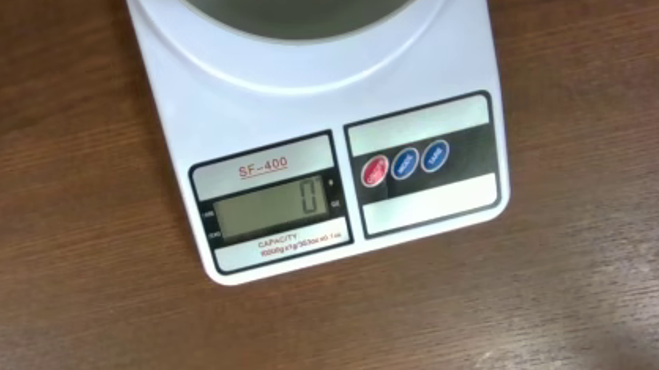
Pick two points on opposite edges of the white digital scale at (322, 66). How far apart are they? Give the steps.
True span: about 15.3 cm
Opposite edges: (164, 131), (494, 48)
Span in pixels = sqrt((494 - 164)^2 + (131 - 48)^2) = 340 px
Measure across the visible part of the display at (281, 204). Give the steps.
True span: about 5.1 cm
Opposite edges: (217, 220), (323, 195)
Span in pixels = sqrt((323 - 217)^2 + (220 - 195)^2) = 109 px
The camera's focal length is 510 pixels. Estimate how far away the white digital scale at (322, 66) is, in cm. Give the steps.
Distance = focal length * true span / span in pixels = 510 * 15.3 / 340 = 22.9 cm
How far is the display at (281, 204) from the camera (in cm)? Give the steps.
Distance = focal length * true span / span in pixels = 510 * 5.1 / 109 = 23.9 cm
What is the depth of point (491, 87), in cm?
23.1
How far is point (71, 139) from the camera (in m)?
0.25
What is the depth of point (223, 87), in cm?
22.7
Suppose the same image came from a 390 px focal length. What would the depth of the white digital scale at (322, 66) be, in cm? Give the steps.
Distance = focal length * true span / span in pixels = 390 * 15.3 / 340 = 17.6 cm
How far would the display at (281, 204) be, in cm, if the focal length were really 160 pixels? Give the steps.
Distance = focal length * true span / span in pixels = 160 * 5.1 / 109 = 7.5 cm
